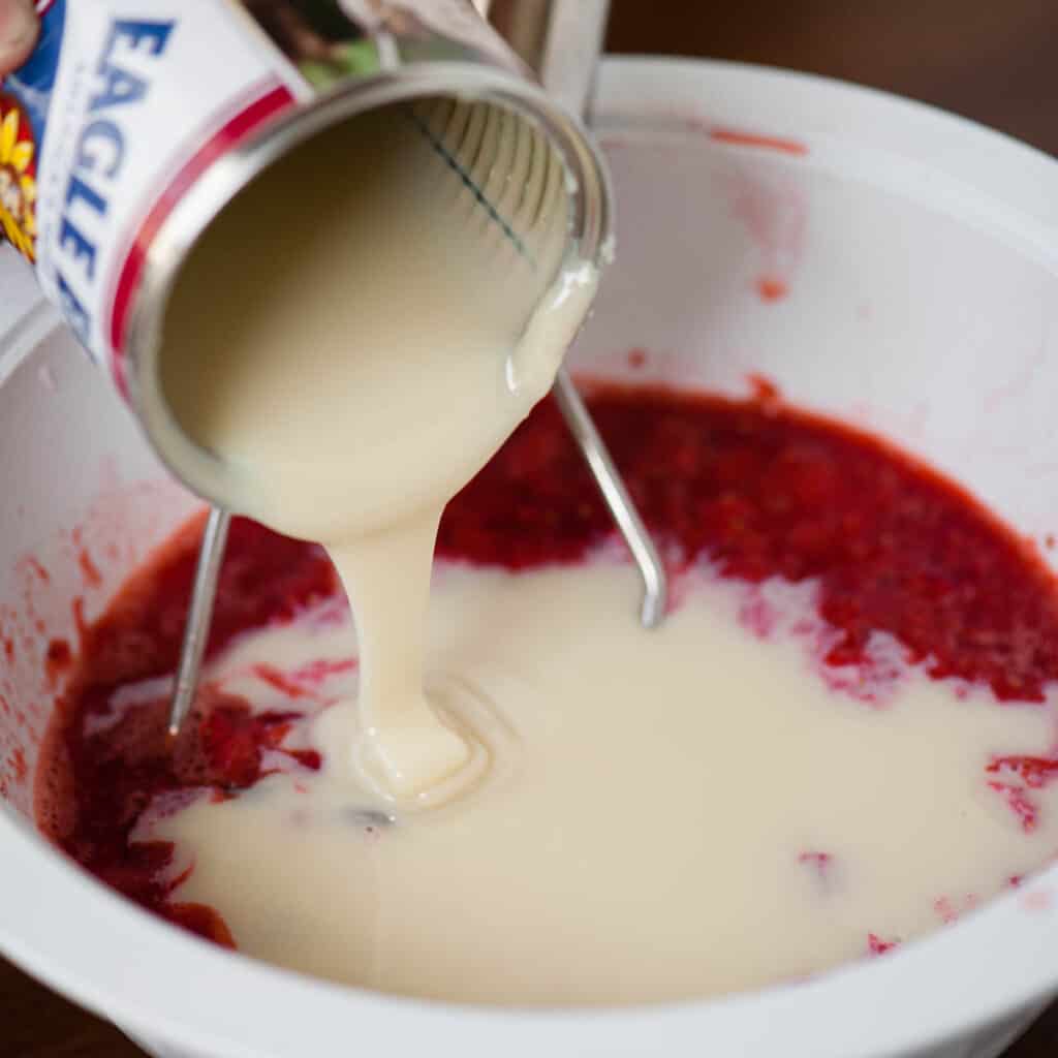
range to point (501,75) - 0.347 m
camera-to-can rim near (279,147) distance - 0.337 m
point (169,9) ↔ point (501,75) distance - 0.049 m
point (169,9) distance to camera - 0.344 m
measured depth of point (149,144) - 0.339 m
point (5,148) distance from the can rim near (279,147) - 0.054 m
